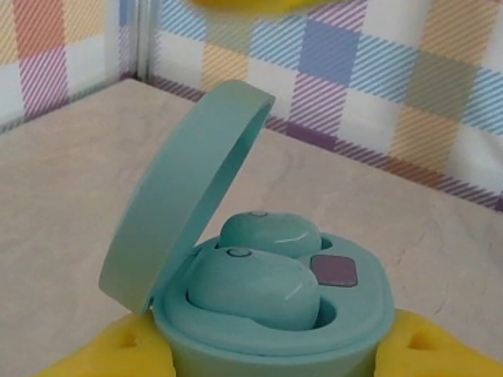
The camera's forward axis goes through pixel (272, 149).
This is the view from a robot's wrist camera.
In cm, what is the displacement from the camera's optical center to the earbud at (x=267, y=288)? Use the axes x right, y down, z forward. (-0.1, 2.0, 8.0)
